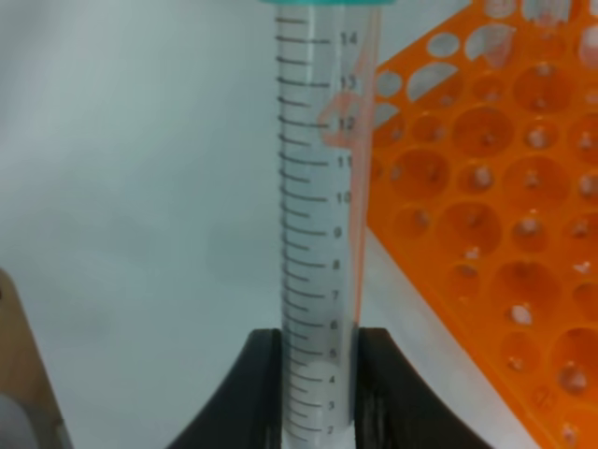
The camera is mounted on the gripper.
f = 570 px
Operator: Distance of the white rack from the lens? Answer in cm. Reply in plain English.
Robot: I can't find the white rack in this picture.
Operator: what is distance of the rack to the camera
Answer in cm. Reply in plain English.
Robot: The camera depth at the rack is 27.2 cm.
